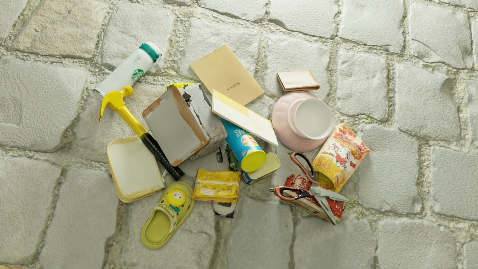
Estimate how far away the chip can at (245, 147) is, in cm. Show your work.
Edges: (219, 116), (251, 172)
True size across the view ≈ 17.4 cm
Size in pixels = √((251 − 219)² + (172 − 116)²) = 64 px
Focal length ≈ 340 px
Depth = focal length × true size ÷ size in pixels = 340 × 17.4 ÷ 64 = 92.4 cm
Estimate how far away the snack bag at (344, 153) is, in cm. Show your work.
Edges: (356, 134), (318, 184)
True size across the view ≈ 18.7 cm
Size in pixels = √((356 − 318)² + (184 − 134)²) = 63 px
Depth = focal length × true size ÷ size in pixels = 340 × 18.7 ÷ 63 = 100.9 cm
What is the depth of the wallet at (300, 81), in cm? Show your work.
Edges: (280, 83), (316, 79)
True size across the view ≈ 11.4 cm
Size in pixels = √((316 − 280)² + (83 − 79)²) = 36 px
Depth = focal length × true size ÷ size in pixels = 340 × 11.4 ÷ 36 = 107.7 cm
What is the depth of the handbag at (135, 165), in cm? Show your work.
Edges: (123, 138), (143, 198)
True size across the view ≈ 17.0 cm
Size in pixels = √((143 − 123)² + (198 − 138)²) = 63 px
Depth = focal length × true size ÷ size in pixels = 340 × 17.0 ÷ 63 = 91.7 cm
